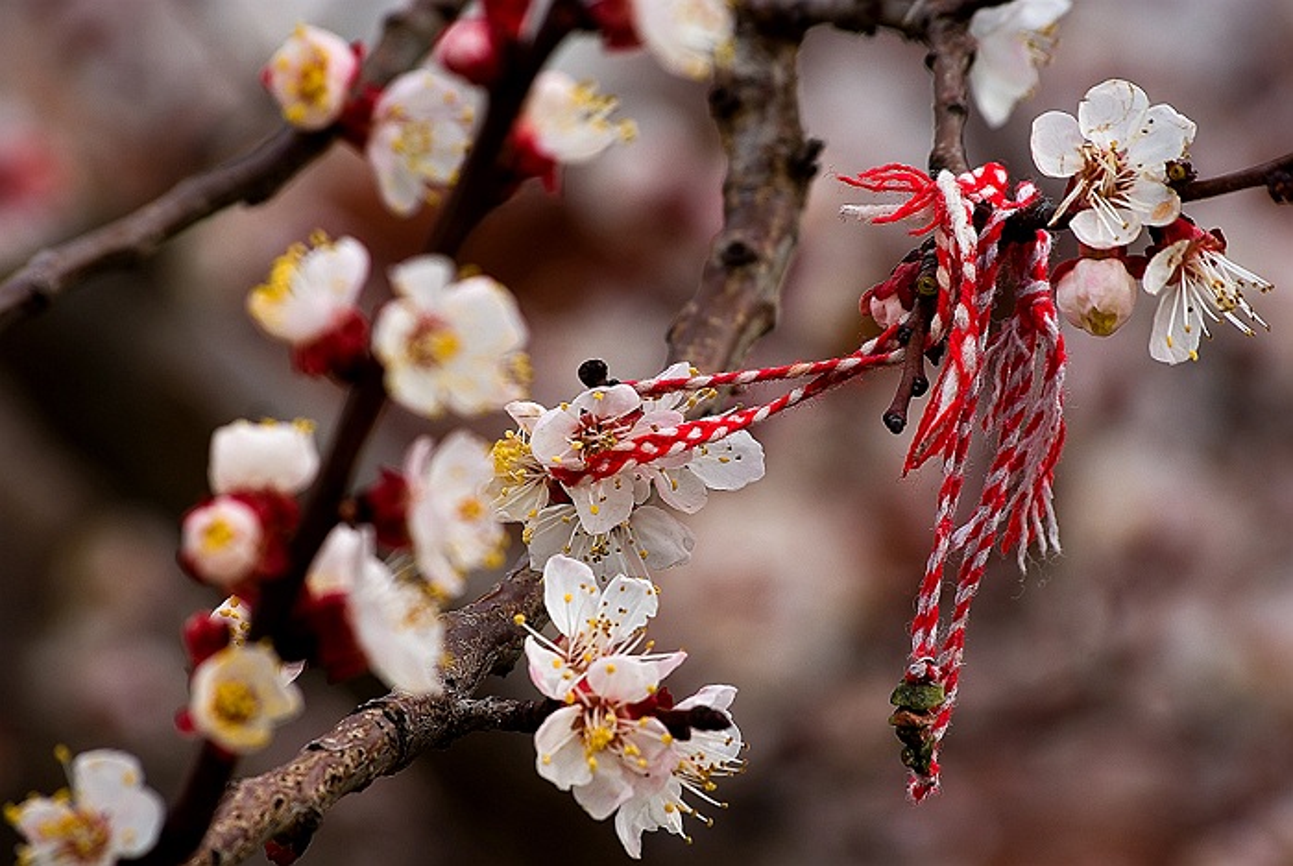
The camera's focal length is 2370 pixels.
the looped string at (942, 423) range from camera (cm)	36
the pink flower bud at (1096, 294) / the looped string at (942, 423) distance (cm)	3
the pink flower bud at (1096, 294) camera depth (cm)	36
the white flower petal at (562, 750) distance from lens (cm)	34
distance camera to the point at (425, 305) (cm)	29
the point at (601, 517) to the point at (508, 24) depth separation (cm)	7
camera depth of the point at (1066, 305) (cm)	37
